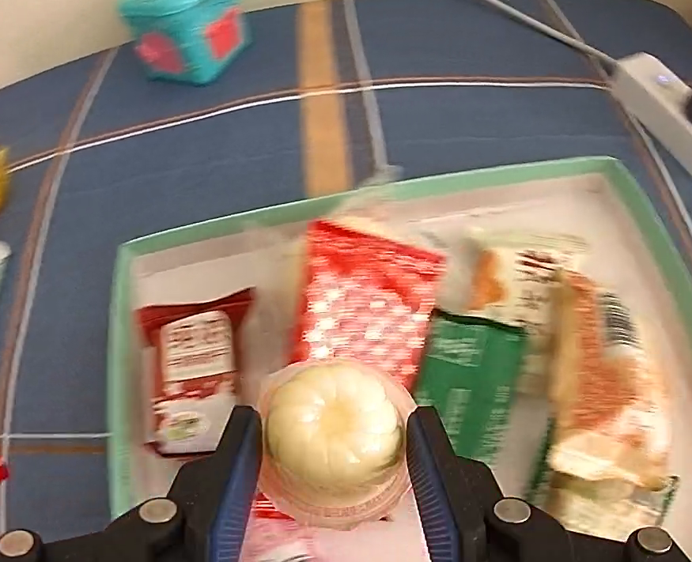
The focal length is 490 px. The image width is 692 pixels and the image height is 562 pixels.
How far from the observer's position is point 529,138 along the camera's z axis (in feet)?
0.988

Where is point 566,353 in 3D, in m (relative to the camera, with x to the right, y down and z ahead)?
(0.095, 0.031, 0.192)

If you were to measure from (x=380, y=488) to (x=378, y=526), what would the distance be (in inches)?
4.23

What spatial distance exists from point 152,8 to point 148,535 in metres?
0.351

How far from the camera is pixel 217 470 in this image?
8.5cm

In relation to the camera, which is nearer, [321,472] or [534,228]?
[321,472]

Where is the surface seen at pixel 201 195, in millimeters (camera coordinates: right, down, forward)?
(-91, -54, 295)

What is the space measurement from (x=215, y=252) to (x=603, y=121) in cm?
28.6

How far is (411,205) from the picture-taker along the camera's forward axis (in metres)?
0.265

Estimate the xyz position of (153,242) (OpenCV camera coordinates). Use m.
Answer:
(-0.105, -0.021, 0.251)

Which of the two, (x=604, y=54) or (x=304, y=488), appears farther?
(x=604, y=54)

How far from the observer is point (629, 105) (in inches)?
12.34

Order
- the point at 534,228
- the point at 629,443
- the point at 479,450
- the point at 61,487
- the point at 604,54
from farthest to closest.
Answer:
the point at 604,54 → the point at 534,228 → the point at 61,487 → the point at 479,450 → the point at 629,443

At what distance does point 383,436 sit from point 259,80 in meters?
0.320

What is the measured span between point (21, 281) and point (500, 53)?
39.9 cm

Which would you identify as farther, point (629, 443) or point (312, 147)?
point (312, 147)

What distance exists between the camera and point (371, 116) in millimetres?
316

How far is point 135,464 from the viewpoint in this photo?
0.671ft

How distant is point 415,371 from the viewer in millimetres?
196

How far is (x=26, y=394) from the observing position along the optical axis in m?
0.240

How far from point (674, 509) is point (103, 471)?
29.3 cm

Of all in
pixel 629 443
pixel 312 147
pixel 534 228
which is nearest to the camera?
pixel 629 443

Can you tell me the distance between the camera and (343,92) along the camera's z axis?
0.330 meters
